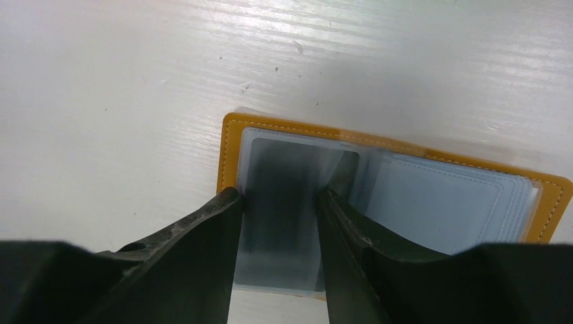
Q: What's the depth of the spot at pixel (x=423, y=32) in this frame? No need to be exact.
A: ~0.13 meters
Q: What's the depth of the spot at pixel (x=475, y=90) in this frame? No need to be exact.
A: ~0.13 meters
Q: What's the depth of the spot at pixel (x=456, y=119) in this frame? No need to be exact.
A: ~0.14 meters
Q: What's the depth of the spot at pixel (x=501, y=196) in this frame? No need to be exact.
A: ~0.14 meters
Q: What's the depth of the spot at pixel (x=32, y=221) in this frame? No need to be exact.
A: ~0.19 meters
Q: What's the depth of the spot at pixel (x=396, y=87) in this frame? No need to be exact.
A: ~0.14 meters
